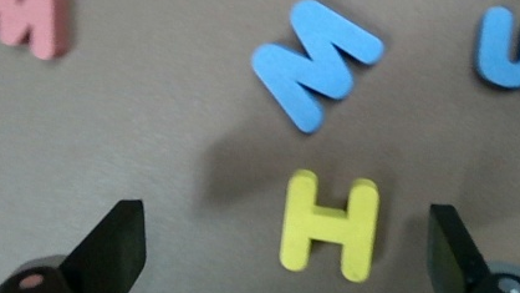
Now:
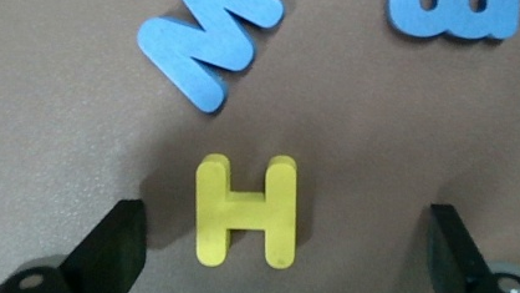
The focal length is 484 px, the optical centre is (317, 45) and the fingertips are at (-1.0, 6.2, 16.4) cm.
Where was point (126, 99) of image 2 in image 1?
[233, 111]
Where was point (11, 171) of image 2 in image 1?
[127, 162]
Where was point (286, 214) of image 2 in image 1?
[365, 232]
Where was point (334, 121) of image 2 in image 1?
[415, 154]
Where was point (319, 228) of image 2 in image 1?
[392, 249]
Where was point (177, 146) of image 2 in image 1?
[273, 159]
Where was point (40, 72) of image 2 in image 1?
[161, 80]
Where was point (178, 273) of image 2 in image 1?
[259, 273]
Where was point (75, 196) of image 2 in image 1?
[177, 191]
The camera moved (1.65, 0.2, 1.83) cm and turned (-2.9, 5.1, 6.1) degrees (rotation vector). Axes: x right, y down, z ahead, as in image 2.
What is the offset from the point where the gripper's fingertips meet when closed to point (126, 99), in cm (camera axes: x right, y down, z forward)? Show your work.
Same point in image 1: (233, 111)
Lens distortion: small
Without the rotation = (233, 111) rotated by (2.9, -5.1, -6.1) degrees = (195, 98)
Shift in x = 195 - 126 = 69 px
Pixels from centre = 195 - 317 = -122 px
Depth = (focal length * move right - pixels from centre * move ahead) / shift = (484 * 1.65 - (-122) * 1.83) / 69 = (798.6 - (-223.26)) / 69 = 1021.86 / 69 = 14.8 cm
Right of the camera = (x - centre x) * depth / focal length = (126 - 317) * 14.8 / 484 = -5.8 cm
Down from the camera = (y - centre y) * depth / focal length = (99 - 45) * 14.8 / 484 = 1.7 cm
From the fingertips = (right, down, depth) - fingertips = (-5.8, 1.7, 14.8) - (-1.0, 6.2, 16.4) = (-4.8, -4.5, -1.6) cm
Would the fingertips close on that exact spot? no
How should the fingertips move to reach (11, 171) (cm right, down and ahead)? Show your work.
Same point in image 1: (127, 162)
Lens distortion: small
Without the rotation = (127, 162) rotated by (2.9, -5.1, -6.1) degrees = (91, 163)
Shift in x = 91 - 11 = 80 px
Pixels from centre = 91 - 317 = -226 px
Depth = (focal length * move right - pixels from centre * move ahead) / shift = (484 * 1.65 - (-226) * 1.83) / 80 = (798.6 - (-413.58)) / 80 = 1212.18 / 80 = 15.2 cm
Right of the camera ~ -9.8 cm
Down from the camera ~ 4.0 cm
From the fingertips = (right, down, depth) - fingertips = (-9.8, 4.0, 15.2) - (-1.0, 6.2, 16.4) = (-8.8, -2.2, -1.2) cm
Would the fingertips close on that exact spot? no
